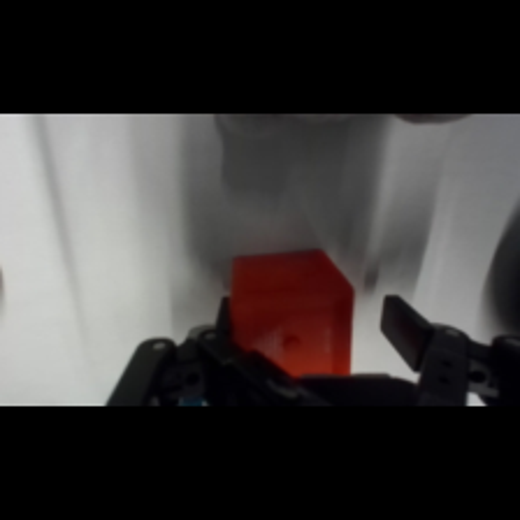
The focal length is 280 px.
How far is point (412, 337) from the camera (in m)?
0.123
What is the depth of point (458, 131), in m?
0.144
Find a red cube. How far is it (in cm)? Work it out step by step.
Location: (291, 314)
Endpoints: (230, 313), (351, 313)
Size in the image = 351 - 230 = 121 px
Real size ~ 5.2 cm
Depth = focal length * real size / size in the image = 280 * 5.2 / 121 = 12.0 cm
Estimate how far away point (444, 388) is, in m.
0.074
